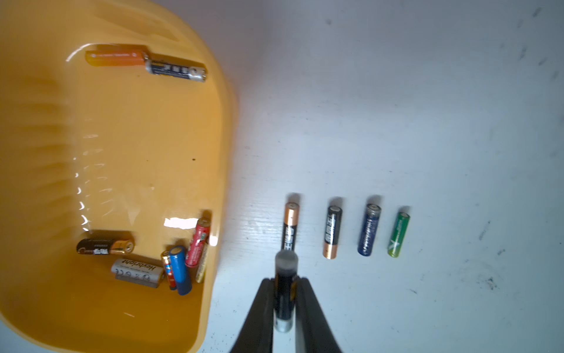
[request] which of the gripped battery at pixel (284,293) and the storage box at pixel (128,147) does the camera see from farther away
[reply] storage box
